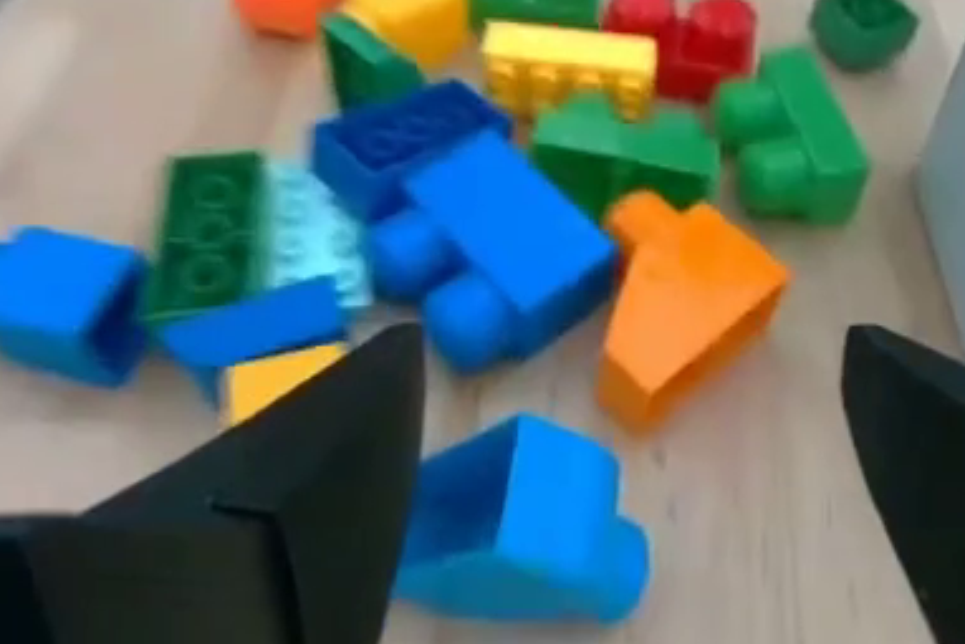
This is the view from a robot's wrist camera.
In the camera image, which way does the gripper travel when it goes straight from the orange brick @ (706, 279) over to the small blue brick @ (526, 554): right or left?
left
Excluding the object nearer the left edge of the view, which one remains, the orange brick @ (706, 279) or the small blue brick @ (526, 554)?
the orange brick
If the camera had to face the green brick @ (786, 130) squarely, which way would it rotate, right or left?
right
